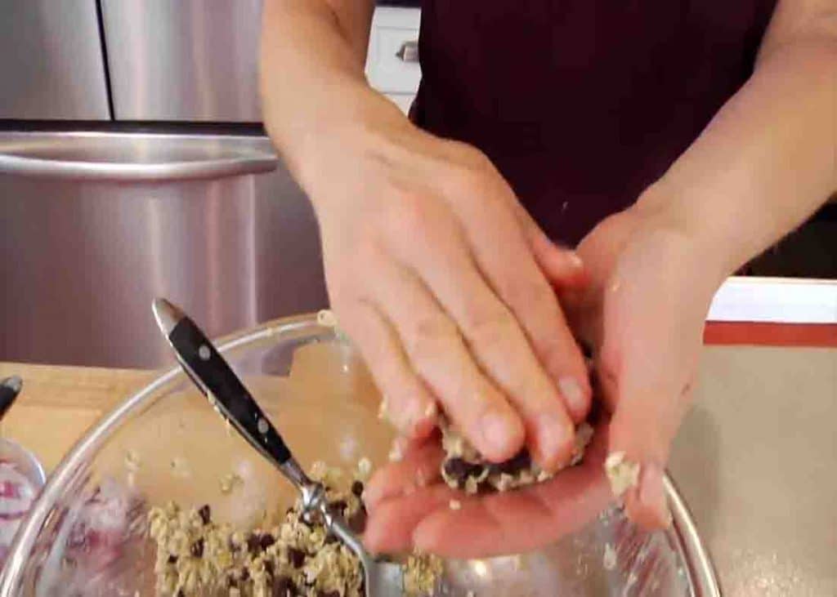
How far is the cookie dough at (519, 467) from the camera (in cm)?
52.3
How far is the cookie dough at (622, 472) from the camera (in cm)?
46.1
